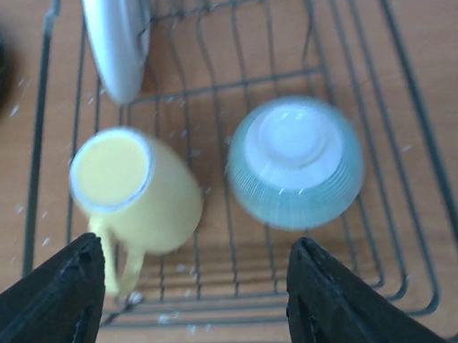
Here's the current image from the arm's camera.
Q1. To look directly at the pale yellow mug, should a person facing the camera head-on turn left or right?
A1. right

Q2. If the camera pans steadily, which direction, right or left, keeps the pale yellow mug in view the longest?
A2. left

